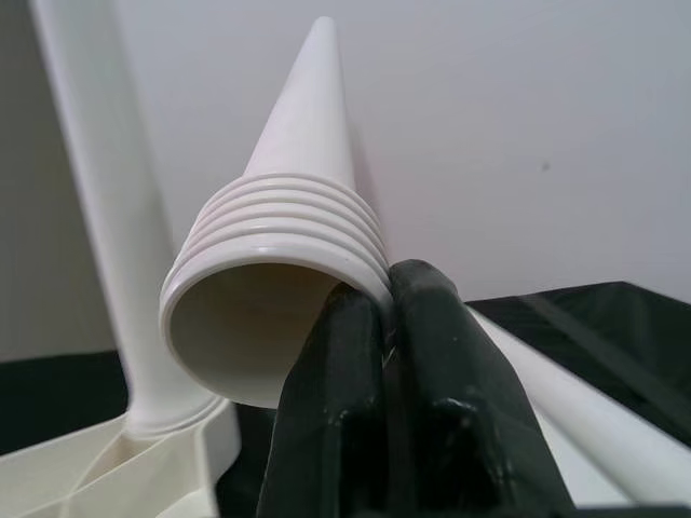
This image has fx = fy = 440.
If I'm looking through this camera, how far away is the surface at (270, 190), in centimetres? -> 8.8cm
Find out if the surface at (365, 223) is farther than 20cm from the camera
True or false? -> False
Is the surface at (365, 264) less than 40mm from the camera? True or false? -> False
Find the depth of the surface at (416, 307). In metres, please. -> 0.072m
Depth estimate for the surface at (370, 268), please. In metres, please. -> 0.082m
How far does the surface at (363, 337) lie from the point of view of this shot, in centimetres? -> 6.7cm
